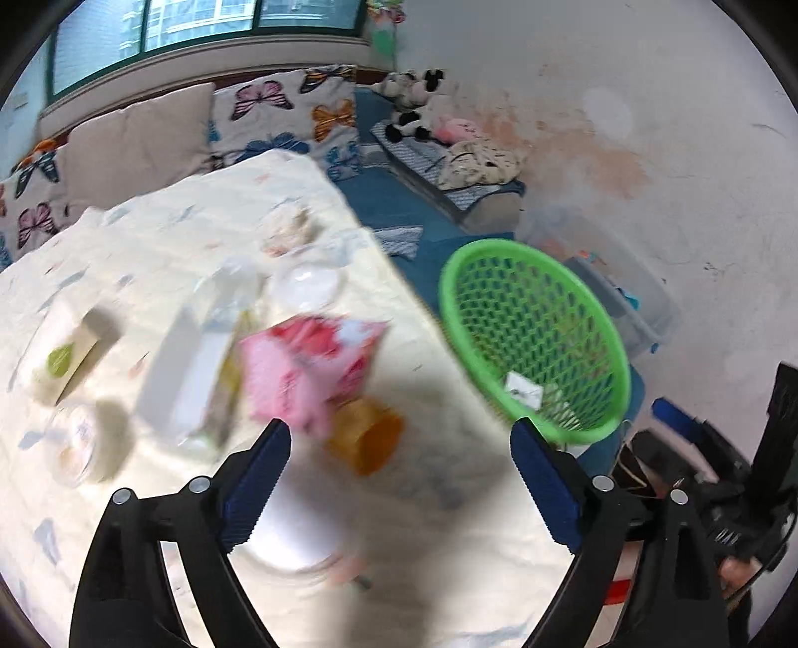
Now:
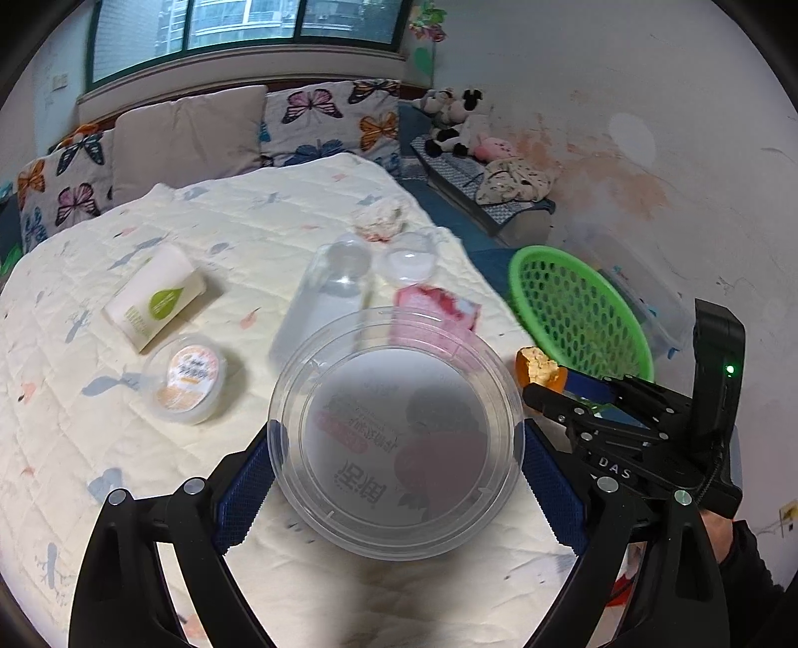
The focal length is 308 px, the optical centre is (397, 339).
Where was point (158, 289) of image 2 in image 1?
[52, 349]
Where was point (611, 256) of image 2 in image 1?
[587, 240]
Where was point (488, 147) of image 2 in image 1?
[451, 128]
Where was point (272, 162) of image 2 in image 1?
[223, 162]
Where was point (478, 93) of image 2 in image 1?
[439, 73]
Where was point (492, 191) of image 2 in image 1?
[454, 175]
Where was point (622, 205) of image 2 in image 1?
[598, 184]
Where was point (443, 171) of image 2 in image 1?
[404, 157]
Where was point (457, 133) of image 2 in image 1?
[418, 116]
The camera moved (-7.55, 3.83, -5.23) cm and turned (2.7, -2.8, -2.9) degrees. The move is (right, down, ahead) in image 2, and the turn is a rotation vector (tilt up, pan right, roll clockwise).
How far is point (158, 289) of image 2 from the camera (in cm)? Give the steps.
Match in image 1: (52, 349)
Lens distortion: too large to triangulate
Depth by eye ≈ 18.6 cm
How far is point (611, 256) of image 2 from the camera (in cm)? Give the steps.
Match in image 1: (587, 240)
Lens distortion: too large to triangulate
Depth by eye ≈ 82.3 cm
